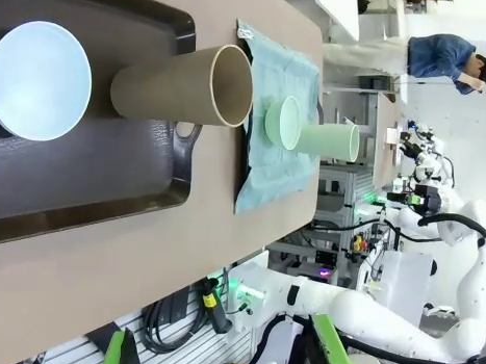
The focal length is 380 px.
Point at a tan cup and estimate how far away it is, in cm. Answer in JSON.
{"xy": [202, 86], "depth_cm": 37.1}
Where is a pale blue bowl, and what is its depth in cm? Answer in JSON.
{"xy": [39, 82], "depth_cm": 33.9}
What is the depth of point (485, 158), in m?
3.289
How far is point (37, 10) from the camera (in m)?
0.367
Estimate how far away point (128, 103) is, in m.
0.451
